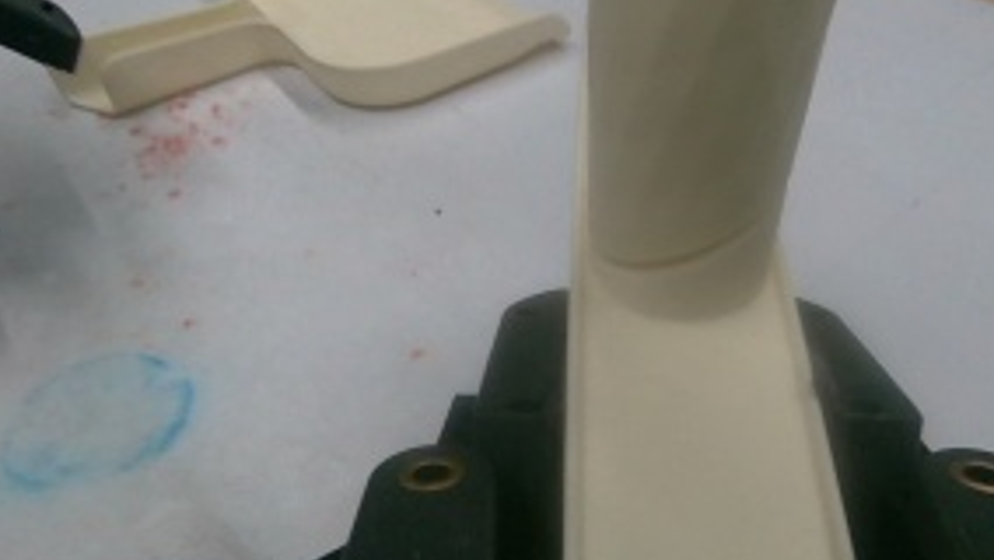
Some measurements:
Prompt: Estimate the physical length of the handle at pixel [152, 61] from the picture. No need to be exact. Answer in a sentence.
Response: The real-world length of the handle at pixel [152, 61] comes to approximately 86 millimeters.

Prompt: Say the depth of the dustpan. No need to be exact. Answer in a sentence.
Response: From where the picture was taken, the dustpan is about 359 millimeters away.

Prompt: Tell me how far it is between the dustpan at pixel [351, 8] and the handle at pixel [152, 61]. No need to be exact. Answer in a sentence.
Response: The distance of the dustpan at pixel [351, 8] from the handle at pixel [152, 61] is about 97 millimeters.

